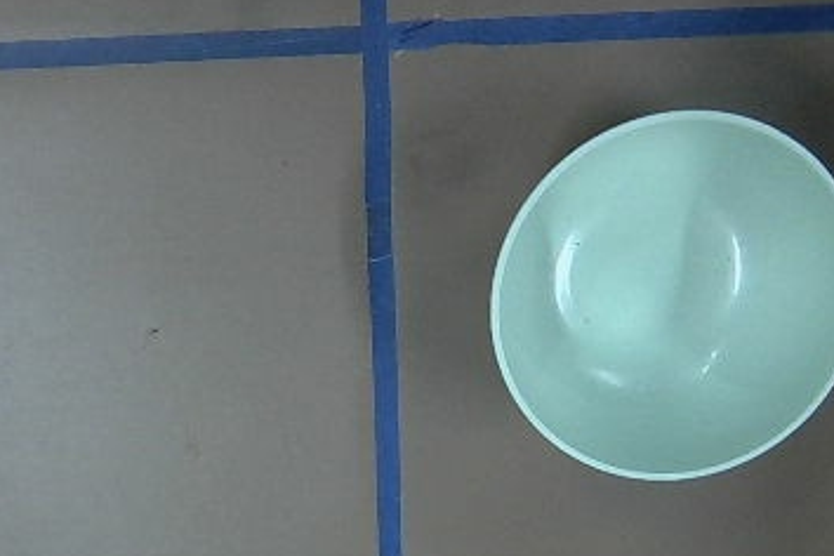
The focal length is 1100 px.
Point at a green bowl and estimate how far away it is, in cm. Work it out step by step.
Position in the image: (679, 290)
Edges: (677, 111), (677, 479)
Size in the image = 479 - 111 = 368 px
Real size ≈ 13.4 cm
Distance from the camera = focal length · real size / size in the image = 1100 · 13.4 / 368 = 40.1 cm
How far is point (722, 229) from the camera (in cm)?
42.7
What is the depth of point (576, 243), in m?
0.431
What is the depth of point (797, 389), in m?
0.408
